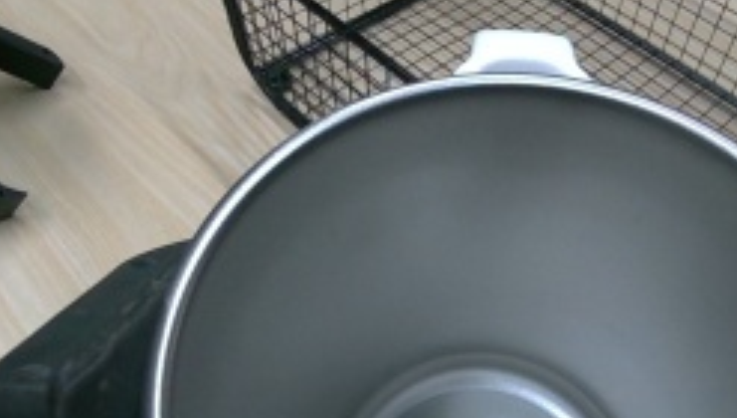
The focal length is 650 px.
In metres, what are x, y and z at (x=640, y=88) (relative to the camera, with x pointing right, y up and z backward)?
(0.165, 0.074, -0.379)

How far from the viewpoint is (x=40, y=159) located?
0.38 m

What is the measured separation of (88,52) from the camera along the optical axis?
1.405 ft

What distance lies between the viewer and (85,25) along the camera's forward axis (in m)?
0.45

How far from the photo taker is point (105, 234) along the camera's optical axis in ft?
1.12

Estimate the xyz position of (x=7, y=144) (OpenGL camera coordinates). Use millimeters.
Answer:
(-196, 35, -384)

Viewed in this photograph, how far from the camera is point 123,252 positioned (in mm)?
335

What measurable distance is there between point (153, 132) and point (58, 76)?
0.07 metres

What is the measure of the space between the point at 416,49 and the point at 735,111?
19.8 centimetres

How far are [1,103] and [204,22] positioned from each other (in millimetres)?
126

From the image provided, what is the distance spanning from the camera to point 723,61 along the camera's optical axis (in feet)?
1.27

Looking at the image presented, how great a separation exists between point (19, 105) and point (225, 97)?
11.7 cm

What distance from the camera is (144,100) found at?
1.310 feet

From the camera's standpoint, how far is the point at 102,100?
401 mm

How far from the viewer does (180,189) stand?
0.36 meters

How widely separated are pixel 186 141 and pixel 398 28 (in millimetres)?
152

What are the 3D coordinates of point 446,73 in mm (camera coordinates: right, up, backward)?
(49, 83, -398)
